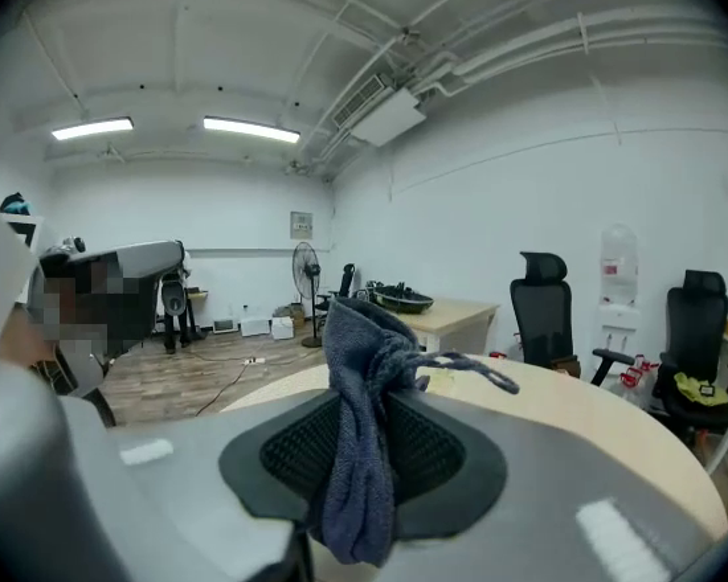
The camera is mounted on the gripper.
What distance separates the surface at 383,225 from the camera? Tell me briefly.
Close to 9.7 ft.
How much distance separates the camera from the surface at 371,196? Tell me briefly.
The camera is 10.3 ft from the surface at 371,196.
Which object lies further away from the lens, the surface at 252,296 or the surface at 452,200? Tell me briefly.
It would be the surface at 252,296.
Could you tell me how far apart the surface at 205,181 and the surface at 252,296 really are? Tell me briefly.
Looks like 7.5 ft.
Please tell me the depth of the surface at 524,322 as seen from the camera. Tell me briefly.
Looks like 2.6 ft.
Need depth of the surface at 486,163 from the camera. Tell me briefly.
I'd say 5.3 ft.
Using depth, how far is the surface at 486,163 from the surface at 452,200? Tell me briefly.
approx 1.8 ft
So how far away from us is the surface at 205,181 in this picture? Tell me briefly.
Somewhere near 8.8 ft.
